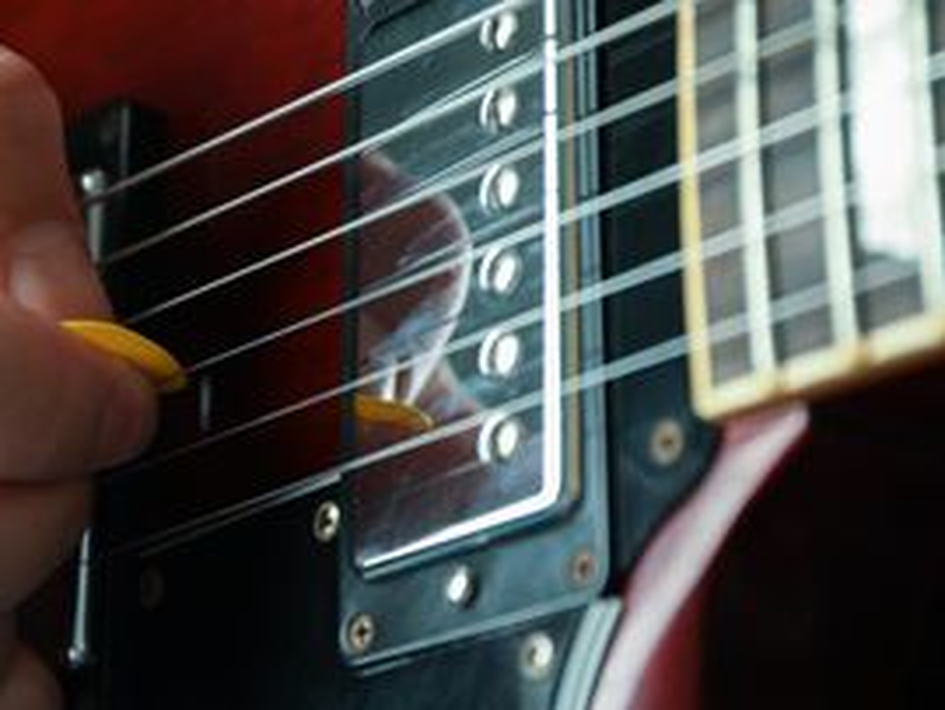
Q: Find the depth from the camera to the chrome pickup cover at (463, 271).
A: roughly 38.2 cm
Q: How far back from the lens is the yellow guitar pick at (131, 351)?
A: roughly 39.0 cm
